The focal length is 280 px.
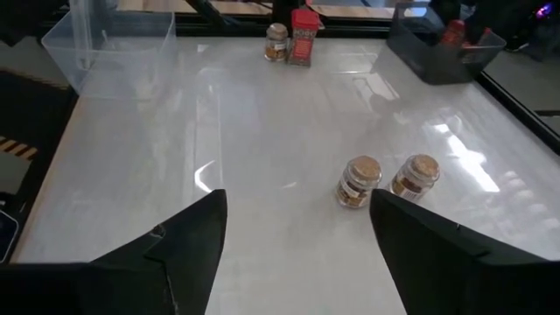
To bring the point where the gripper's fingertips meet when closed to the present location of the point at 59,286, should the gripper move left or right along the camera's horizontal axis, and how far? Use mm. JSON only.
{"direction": "left", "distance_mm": 38}

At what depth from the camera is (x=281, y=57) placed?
54.4cm

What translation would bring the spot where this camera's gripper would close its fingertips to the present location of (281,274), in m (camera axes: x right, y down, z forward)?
(-0.009, 0.100, 0.177)

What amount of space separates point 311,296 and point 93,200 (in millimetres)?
257

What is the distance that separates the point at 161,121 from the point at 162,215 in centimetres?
15.8

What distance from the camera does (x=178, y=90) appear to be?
46.3cm

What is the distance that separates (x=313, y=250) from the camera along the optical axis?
30.6cm

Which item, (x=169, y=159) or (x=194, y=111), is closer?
(x=169, y=159)

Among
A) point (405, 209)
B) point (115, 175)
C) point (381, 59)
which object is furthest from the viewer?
point (381, 59)

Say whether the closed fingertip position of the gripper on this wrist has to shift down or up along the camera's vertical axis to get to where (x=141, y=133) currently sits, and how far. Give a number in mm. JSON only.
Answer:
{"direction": "up", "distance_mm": 51}

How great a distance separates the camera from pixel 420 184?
32.6cm

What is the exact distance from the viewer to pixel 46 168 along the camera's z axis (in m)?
0.34

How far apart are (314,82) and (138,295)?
504 mm

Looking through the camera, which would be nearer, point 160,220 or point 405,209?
point 405,209

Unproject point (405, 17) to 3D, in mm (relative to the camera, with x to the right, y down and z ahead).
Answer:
(277, -307, 626)

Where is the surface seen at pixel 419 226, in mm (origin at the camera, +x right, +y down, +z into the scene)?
(39, 19, 78)

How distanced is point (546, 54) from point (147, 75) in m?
3.77

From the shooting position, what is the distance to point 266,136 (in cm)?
41.4

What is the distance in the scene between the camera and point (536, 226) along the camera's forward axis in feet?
1.18

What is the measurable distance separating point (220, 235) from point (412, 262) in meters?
0.06

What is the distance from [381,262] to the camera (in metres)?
0.31

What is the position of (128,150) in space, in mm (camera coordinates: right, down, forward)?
(-197, -9, 369)

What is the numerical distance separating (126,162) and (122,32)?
327 mm

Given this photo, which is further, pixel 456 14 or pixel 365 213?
pixel 456 14

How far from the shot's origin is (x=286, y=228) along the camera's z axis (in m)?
0.32

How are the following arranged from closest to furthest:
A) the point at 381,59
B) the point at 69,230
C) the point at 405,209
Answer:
the point at 405,209 → the point at 69,230 → the point at 381,59

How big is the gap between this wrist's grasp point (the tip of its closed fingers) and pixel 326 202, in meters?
0.25
